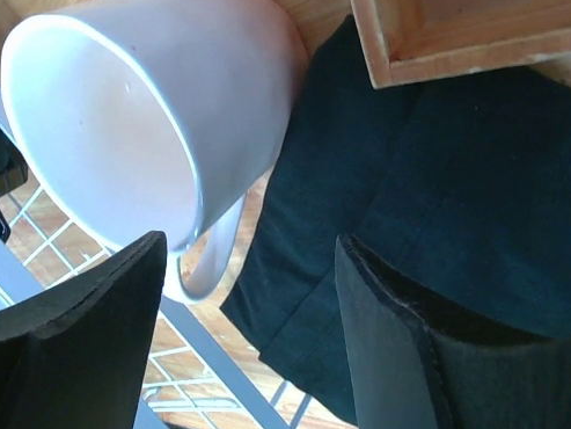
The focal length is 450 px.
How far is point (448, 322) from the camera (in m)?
0.077
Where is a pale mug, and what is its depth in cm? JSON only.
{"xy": [145, 143], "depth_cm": 20.5}
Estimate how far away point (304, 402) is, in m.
0.290
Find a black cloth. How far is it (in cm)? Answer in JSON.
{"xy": [492, 183], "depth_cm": 14.1}
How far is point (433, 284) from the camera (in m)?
0.167
